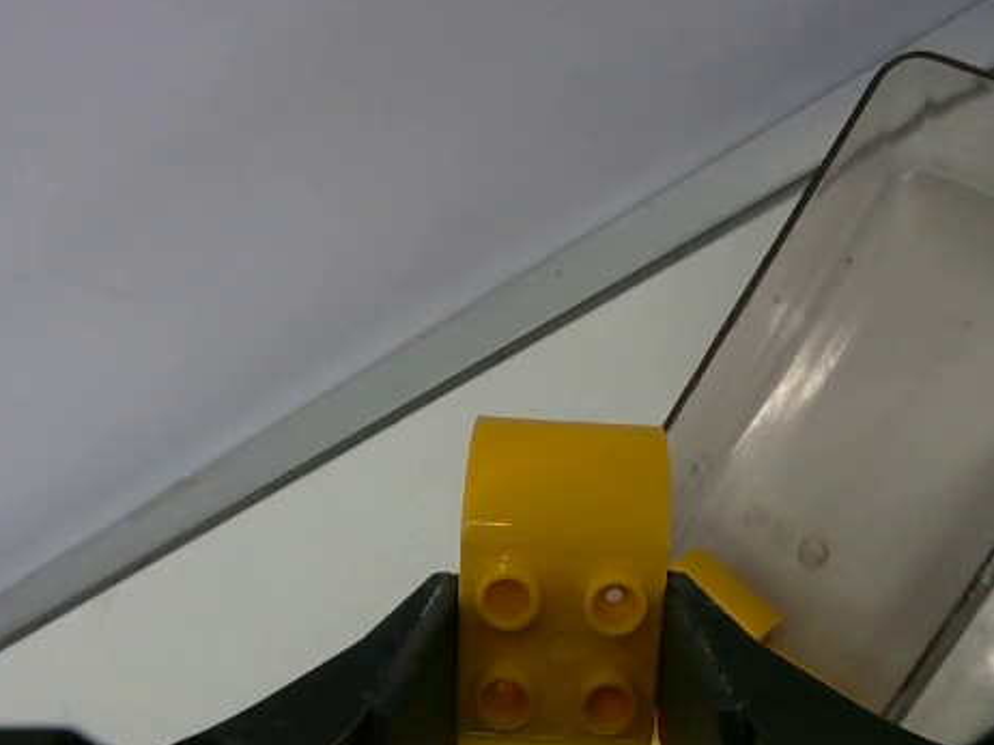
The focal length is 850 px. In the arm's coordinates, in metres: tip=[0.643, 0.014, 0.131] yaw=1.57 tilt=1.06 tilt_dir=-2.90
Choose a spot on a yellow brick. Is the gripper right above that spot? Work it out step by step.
Yellow brick: pixel (564, 584)
Spot straight below the gripper: (556, 590)
Gap right in the image ≈ 0.010 m
Gap up in the image ≈ 0.000 m
Image right, in the arm's axes = (cos(yaw), sin(yaw)) = (cos(1.57), sin(1.57)) = (0.001, 1.000)
Image up, in the arm's axes = (-sin(yaw), cos(yaw)) = (-1.000, 0.001)
Move = gap right × image right + gap up × image up = 0.010 × (0.001, 1.000) + 0.000 × (-1.000, 0.001) = (0.000, 0.010) m
Target = tip + move = (0.643, 0.014) + (0.000, 0.010) = (0.643, 0.024) m
Distance to move = √(0.000² + 0.010²) = 0.010 m
Lined up (within 0.02 m)? 0.010 < 0.02, so yes
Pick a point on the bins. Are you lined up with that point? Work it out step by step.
Bins: pixel (954, 304)
Spot straight below the gripper: (556, 590)
Gap right in the image ≈ 0.072 m
Gap up in the image ≈ 0.080 m
Image right, in the arm's axes = (cos(yaw), sin(yaw)) = (cos(1.57), sin(1.57)) = (0.001, 1.000)
Image up, in the arm's axes = (-sin(yaw), cos(yaw)) = (-1.000, 0.001)
Move = gap right × image right + gap up × image up = 0.072 × (0.001, 1.000) + 0.080 × (-1.000, 0.001) = (-0.080, 0.072) m
Target = tip + move = (0.643, 0.014) + (-0.080, 0.072) = (0.563, 0.086) m
Distance to move = √((-0.080)² + 0.072²) = 0.108 m
Lined up (within 0.02 m)? 0.108 ≥ 0.02, so no
